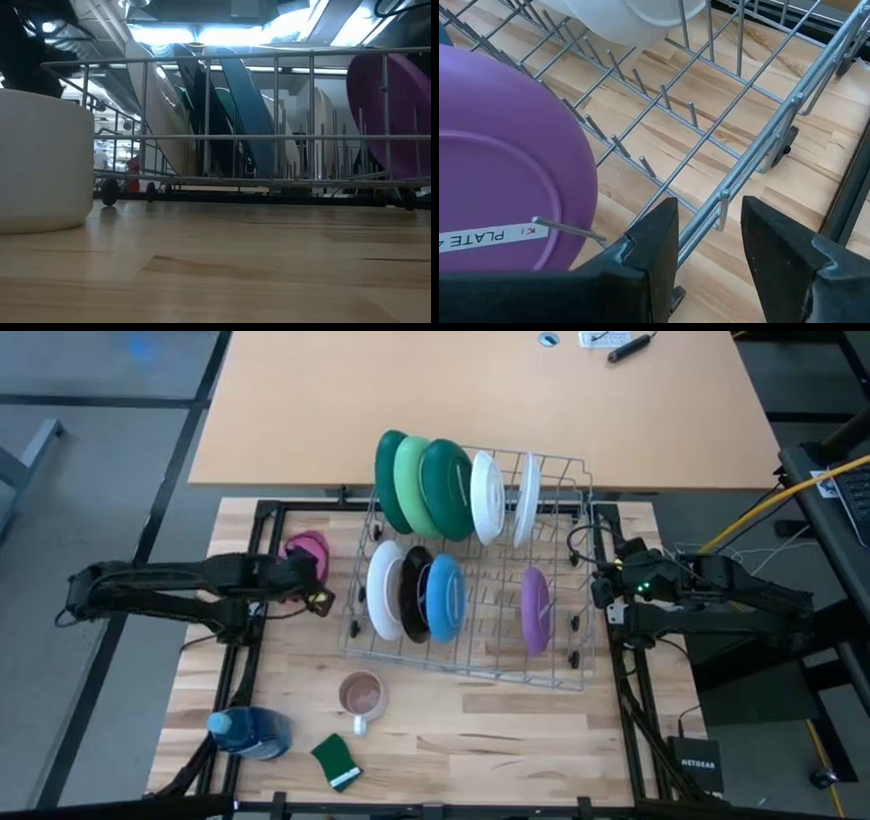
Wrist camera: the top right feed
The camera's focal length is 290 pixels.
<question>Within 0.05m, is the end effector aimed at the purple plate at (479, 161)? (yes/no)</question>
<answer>no</answer>
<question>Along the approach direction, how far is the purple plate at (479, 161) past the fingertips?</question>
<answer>0.042m</answer>
